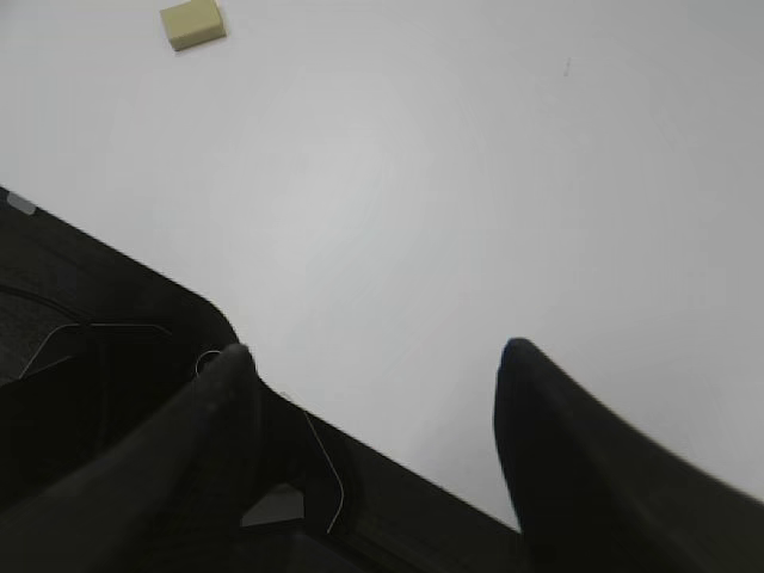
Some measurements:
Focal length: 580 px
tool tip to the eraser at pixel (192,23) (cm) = 28.7
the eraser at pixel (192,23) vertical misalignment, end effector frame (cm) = up 5.9
